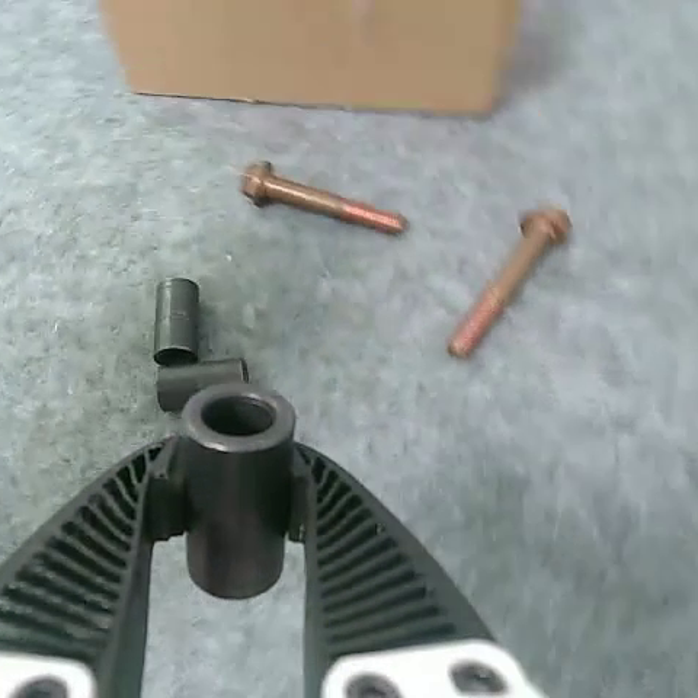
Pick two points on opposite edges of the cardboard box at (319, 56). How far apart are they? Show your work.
True size ≈ 18.7 cm
Edges: (119, 56), (508, 56)
Apparent size = 508 - 119 = 389 px
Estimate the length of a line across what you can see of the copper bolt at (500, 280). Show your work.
True size ≈ 7.2 cm
Edges: (450, 341), (559, 209)
Apparent size = sqrt((559 - 450)^2 + (341 - 209)^2) = 171 px
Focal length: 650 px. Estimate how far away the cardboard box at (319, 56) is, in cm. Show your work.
Distance = focal length * true size / apparent size = 650 * 18.7 / 389 = 31.2 cm
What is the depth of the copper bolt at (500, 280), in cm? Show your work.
Distance = focal length * true size / apparent size = 650 * 7.2 / 171 = 27.4 cm
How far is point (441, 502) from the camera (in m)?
0.235
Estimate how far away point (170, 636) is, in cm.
22.3
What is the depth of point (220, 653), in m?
0.219
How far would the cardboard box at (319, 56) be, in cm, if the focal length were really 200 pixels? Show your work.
Distance = focal length * true size / apparent size = 200 * 18.7 / 389 = 9.6 cm
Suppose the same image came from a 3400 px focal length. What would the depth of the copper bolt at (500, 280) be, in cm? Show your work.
Distance = focal length * true size / apparent size = 3400 * 7.2 / 171 = 143.2 cm
